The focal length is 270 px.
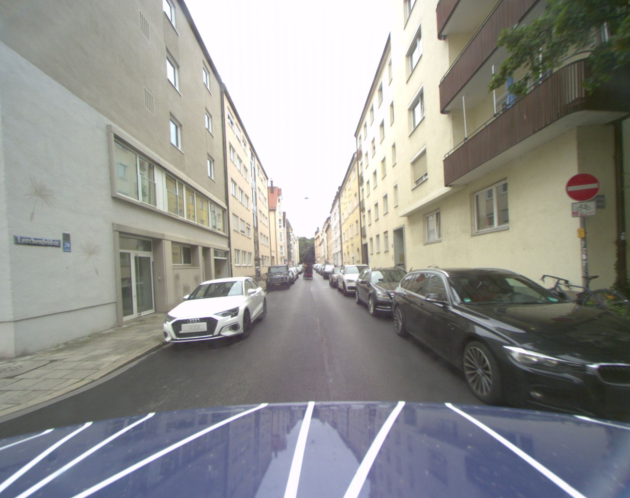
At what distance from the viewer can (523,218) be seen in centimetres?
750

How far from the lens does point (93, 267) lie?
7.04 m

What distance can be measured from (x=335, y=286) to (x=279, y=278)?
14.6ft

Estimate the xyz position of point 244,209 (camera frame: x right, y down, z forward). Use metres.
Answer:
(-6.39, -3.53, 24.32)

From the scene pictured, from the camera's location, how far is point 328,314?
30.2 ft

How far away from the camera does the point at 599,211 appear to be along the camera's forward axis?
584 centimetres

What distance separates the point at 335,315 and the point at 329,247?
2768 inches

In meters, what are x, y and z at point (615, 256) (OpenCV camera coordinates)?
(6.50, 0.17, 5.84)

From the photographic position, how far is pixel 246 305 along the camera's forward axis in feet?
21.6

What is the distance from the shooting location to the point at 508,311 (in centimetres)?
409

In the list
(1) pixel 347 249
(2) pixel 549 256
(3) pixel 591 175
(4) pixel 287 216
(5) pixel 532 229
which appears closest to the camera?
(3) pixel 591 175

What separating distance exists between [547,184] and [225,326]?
8351 mm

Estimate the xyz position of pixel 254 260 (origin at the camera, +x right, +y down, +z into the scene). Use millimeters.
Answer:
(-6231, 1238, 27365)

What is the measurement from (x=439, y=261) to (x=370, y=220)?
14305mm

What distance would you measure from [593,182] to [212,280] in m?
15.2

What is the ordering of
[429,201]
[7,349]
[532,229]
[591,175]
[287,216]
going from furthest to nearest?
[287,216]
[429,201]
[532,229]
[591,175]
[7,349]

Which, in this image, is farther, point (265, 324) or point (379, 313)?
point (265, 324)

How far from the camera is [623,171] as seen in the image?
5840mm

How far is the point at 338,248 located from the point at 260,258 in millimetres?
27044

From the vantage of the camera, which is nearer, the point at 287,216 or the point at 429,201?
the point at 429,201

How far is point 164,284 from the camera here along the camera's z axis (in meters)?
10.5

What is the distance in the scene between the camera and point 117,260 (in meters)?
7.74

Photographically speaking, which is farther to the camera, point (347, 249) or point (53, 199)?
point (347, 249)
